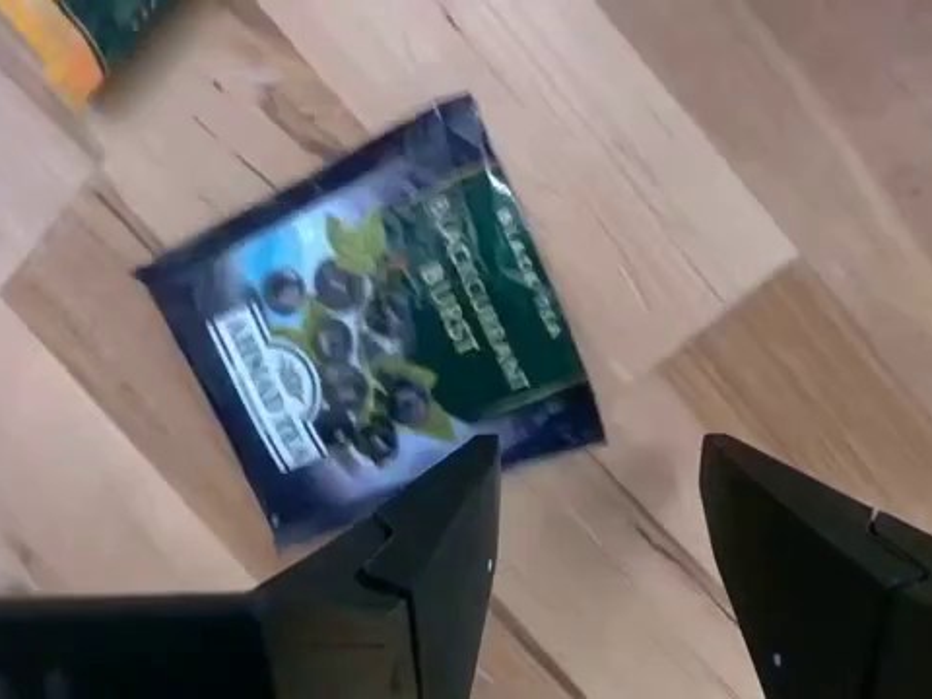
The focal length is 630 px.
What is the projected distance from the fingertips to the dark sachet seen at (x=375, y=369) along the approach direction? Roughly 0.022 m.
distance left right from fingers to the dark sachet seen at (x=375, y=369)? Close to 0.046 m to the left.
